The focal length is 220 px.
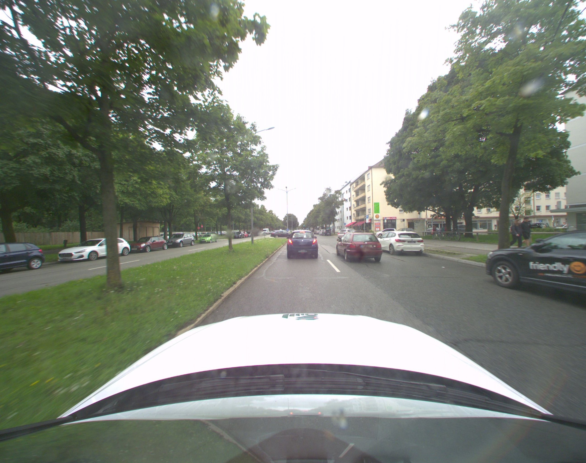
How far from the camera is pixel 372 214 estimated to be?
49479mm

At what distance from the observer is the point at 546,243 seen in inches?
193

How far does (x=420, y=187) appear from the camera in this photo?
20.5 meters

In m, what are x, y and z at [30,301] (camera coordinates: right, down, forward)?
(-5.10, 1.34, 4.20)

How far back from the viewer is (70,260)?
13862mm

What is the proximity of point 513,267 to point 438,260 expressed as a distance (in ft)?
17.3

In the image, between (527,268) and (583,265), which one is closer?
(583,265)

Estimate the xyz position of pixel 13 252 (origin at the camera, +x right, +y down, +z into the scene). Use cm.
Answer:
(-1369, 105, 1058)

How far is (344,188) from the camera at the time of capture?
77.1 meters

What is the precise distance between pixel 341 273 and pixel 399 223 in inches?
1821

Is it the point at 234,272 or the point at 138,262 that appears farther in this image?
the point at 138,262

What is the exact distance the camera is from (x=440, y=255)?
461 inches

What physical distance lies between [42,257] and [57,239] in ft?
97.0

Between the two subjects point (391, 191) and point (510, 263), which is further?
point (391, 191)

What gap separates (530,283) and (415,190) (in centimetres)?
1565

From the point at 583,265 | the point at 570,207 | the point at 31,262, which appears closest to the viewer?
the point at 583,265

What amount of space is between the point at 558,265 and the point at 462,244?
13.4 metres

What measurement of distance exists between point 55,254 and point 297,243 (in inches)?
756

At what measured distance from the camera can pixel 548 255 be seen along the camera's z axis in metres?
4.78

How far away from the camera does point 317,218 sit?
79.9 meters

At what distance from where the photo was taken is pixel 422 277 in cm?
691

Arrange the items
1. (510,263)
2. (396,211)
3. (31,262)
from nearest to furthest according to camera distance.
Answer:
(510,263), (31,262), (396,211)

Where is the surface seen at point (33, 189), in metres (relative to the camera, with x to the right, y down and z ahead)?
(-17.48, -2.67, 14.56)
